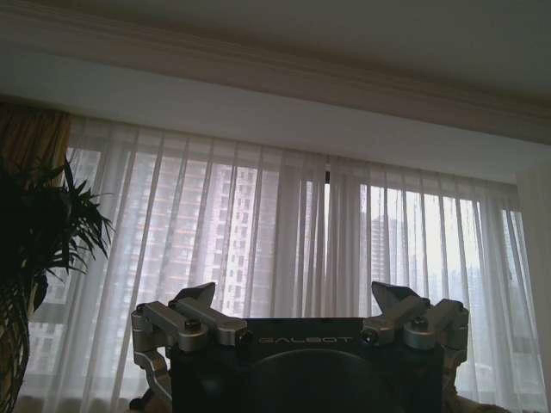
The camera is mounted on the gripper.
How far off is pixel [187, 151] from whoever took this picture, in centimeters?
251 centimeters from the camera.
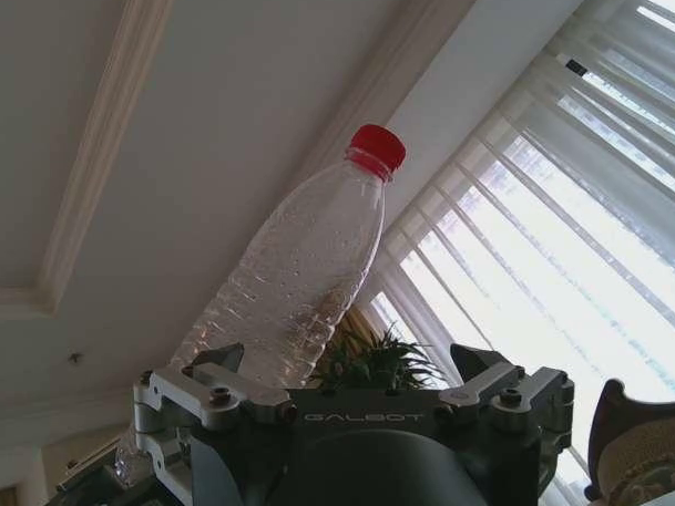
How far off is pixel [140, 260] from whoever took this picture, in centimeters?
212 centimeters from the camera.
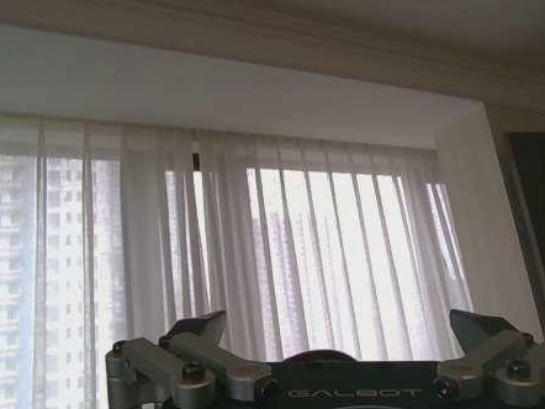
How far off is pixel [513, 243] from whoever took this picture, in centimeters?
227 centimeters from the camera.
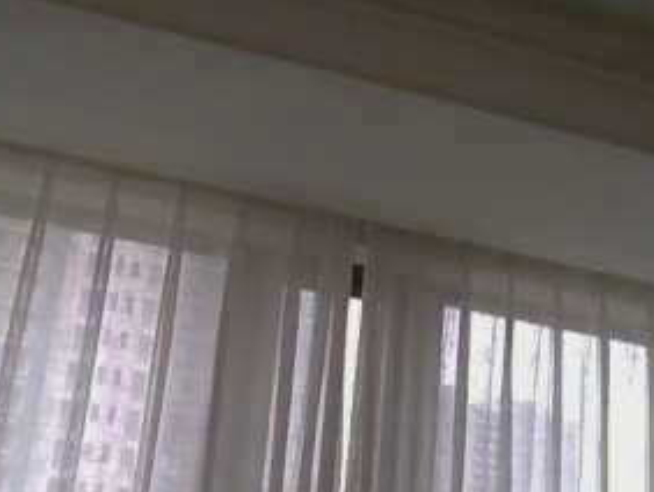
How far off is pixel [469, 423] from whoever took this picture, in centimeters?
270 centimeters from the camera.
